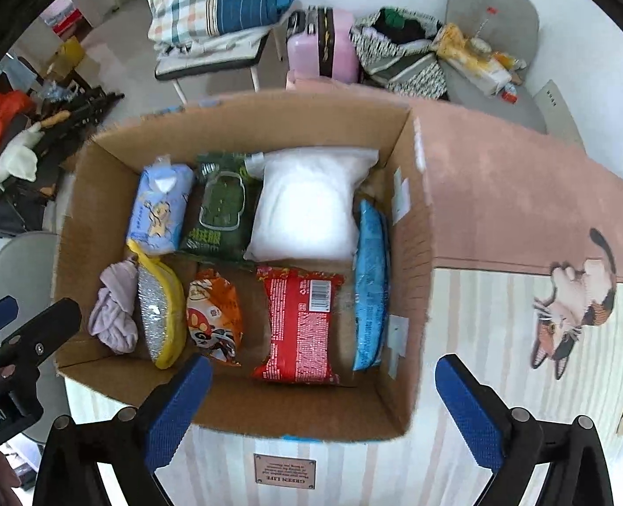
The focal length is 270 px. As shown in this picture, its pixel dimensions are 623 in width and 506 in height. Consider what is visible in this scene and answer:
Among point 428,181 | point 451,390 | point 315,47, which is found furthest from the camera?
point 315,47

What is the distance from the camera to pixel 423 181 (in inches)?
6.67

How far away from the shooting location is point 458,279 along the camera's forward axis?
260mm

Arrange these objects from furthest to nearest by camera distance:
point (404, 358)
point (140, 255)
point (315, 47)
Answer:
point (315, 47) > point (140, 255) > point (404, 358)

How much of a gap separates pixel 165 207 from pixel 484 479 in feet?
1.69

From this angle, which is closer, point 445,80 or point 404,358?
point 404,358

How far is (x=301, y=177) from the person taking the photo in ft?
0.71

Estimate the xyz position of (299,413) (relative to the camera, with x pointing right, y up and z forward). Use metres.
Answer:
(-0.010, -0.118, 0.175)

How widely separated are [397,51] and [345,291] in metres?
0.83

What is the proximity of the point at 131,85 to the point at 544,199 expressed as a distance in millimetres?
2104

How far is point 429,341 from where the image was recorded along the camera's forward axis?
0.824ft

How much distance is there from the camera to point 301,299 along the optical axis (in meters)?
0.23

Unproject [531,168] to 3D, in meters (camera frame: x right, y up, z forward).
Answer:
(0.311, 0.131, 0.280)

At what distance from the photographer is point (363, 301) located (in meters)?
0.23

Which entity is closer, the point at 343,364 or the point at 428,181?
the point at 343,364

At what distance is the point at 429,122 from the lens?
295 millimetres

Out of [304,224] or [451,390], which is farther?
[304,224]

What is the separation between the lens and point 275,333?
0.21 metres

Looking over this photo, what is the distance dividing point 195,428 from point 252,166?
294 mm

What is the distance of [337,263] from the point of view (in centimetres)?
26.0

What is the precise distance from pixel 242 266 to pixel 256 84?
0.90 meters

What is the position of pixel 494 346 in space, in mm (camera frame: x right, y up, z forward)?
(209, -102, 244)

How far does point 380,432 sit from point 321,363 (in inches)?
3.21
